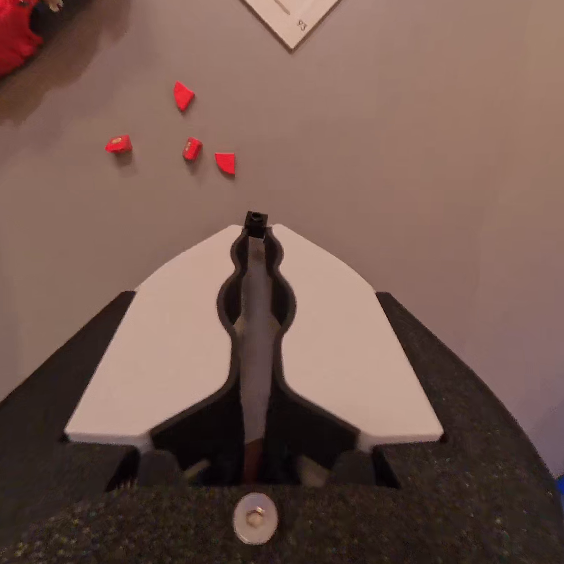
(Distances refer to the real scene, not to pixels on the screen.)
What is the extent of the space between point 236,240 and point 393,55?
0.093m

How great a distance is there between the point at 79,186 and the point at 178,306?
96mm

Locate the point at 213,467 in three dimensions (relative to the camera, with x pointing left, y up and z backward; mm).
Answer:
(31, -81, -176)

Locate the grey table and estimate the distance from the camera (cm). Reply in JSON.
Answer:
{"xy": [448, 144], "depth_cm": 14.5}

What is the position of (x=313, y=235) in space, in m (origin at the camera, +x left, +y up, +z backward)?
(-0.012, 0.020, -0.154)

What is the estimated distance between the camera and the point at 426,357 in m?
0.081

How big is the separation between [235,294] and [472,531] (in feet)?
0.228

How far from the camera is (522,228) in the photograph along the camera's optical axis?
5.99 inches

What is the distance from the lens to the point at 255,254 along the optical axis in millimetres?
157

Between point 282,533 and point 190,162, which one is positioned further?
point 190,162

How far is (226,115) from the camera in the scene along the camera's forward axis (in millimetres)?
143

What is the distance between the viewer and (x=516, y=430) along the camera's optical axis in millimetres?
69

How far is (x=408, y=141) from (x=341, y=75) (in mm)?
35

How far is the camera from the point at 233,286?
102 mm

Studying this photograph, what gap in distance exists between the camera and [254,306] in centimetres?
16.2

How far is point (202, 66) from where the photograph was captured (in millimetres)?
139
